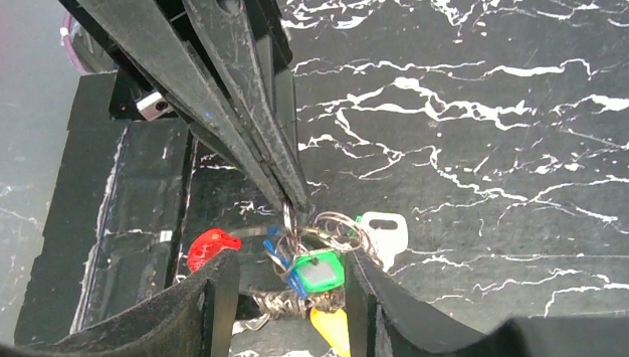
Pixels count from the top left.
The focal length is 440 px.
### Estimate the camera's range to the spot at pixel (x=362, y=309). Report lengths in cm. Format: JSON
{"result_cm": 9.7}

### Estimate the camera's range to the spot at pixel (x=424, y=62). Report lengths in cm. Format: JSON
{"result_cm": 39.1}

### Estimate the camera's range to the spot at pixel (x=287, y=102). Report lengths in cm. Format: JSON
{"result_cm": 20.0}

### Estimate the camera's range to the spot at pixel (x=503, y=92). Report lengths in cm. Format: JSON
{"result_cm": 36.7}

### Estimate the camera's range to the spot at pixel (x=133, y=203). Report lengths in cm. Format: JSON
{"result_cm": 37.0}

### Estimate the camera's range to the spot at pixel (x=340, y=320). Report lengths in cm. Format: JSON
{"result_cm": 28.6}

